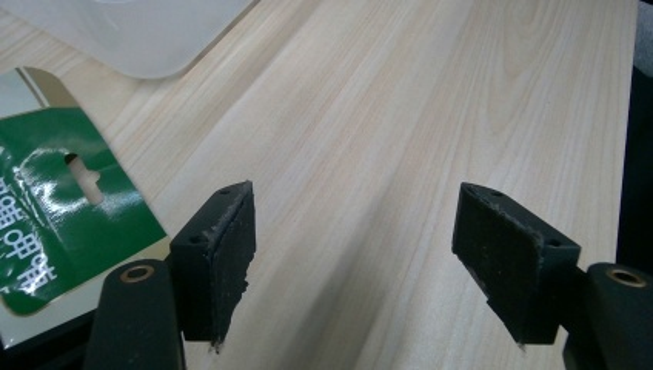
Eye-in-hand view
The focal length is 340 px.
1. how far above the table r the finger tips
1.2 inches.
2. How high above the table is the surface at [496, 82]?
0.0 inches.
